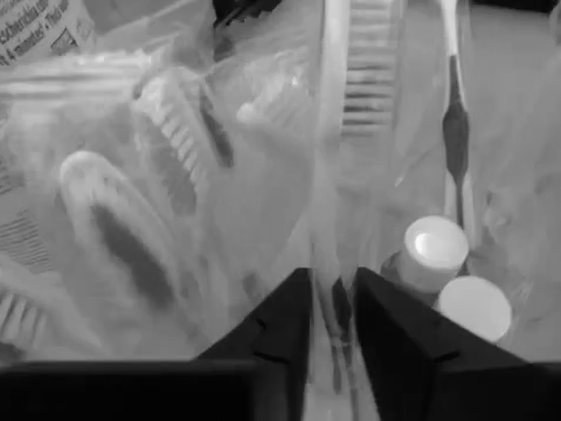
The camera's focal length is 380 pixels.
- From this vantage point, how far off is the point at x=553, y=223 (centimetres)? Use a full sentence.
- From where the picture was taken, the point at x=553, y=223 is about 23.3 cm away.
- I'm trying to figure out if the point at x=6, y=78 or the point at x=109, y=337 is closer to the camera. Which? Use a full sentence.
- Measured from the camera, the closer of the point at x=6, y=78 and the point at x=109, y=337 is the point at x=6, y=78.
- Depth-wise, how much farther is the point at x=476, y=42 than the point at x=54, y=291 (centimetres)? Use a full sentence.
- Along the viewing axis, the point at x=476, y=42 lies beyond the point at x=54, y=291 by 16.0 cm.
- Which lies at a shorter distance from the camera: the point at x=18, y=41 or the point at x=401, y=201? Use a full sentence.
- Of the point at x=18, y=41 and the point at x=401, y=201, the camera is closer to the point at x=18, y=41.
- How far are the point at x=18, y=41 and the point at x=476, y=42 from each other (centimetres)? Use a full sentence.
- The direct distance between the point at x=18, y=41 and the point at x=476, y=42 works out to 36.6 cm.
